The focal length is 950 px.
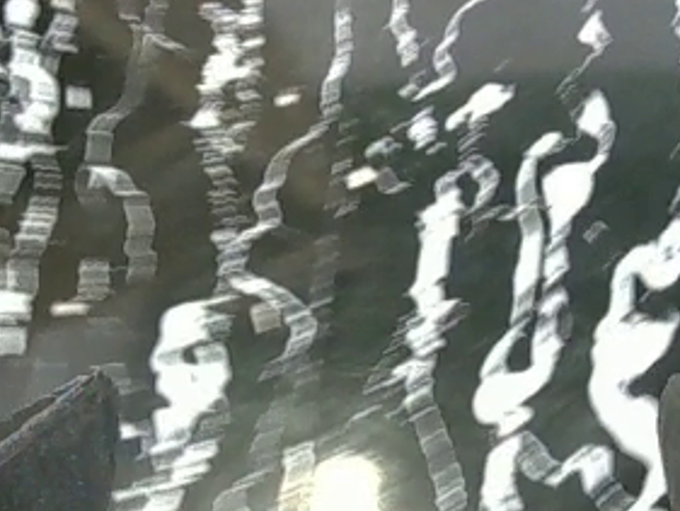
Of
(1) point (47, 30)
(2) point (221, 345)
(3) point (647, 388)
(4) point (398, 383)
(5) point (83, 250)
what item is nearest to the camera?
(3) point (647, 388)

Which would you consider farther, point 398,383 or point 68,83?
point 68,83

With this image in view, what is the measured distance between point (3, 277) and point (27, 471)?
1.046 ft

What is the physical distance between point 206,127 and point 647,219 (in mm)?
183

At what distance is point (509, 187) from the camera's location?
0.346m

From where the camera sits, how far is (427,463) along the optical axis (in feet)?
1.086

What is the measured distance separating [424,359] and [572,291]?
58mm

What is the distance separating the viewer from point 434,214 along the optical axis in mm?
353

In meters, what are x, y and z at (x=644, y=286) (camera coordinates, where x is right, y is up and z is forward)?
(0.105, -0.011, 0.319)

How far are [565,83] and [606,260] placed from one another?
6.9 cm

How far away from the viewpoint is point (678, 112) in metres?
0.330

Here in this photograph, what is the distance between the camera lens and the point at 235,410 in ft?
1.188

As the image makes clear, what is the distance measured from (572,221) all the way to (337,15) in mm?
132

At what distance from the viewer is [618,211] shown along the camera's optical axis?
329mm

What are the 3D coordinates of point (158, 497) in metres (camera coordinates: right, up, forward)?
(-0.069, -0.093, 0.365)

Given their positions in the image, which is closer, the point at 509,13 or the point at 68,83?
the point at 509,13

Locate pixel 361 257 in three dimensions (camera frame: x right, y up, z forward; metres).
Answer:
(0.009, -0.001, 0.359)

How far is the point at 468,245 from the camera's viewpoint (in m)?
0.345

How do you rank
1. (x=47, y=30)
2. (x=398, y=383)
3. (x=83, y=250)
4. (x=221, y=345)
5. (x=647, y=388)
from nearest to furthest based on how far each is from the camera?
(x=647, y=388), (x=398, y=383), (x=221, y=345), (x=83, y=250), (x=47, y=30)

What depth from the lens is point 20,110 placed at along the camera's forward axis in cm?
43.6

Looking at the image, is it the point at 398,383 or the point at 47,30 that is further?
the point at 47,30

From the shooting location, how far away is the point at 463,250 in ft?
1.135

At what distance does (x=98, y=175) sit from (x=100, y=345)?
0.242 ft
